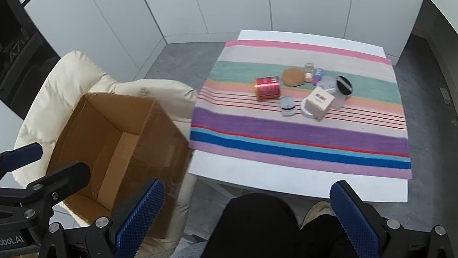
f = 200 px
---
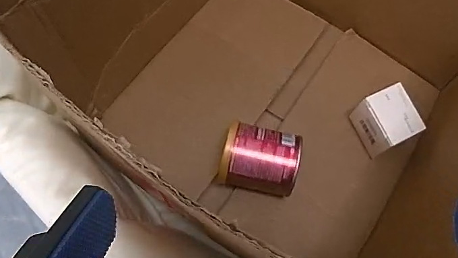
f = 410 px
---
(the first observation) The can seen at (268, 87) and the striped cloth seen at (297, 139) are 0.15 m apart.
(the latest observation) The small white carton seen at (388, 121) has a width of 0.06 m.
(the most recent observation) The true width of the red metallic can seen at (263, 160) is 0.06 m.
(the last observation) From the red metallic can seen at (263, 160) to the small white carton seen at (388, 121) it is 0.12 m.
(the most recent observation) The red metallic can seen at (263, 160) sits 0.34 m from the camera.
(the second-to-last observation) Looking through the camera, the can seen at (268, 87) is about 0.49 m away.
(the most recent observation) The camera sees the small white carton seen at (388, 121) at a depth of 0.36 m.
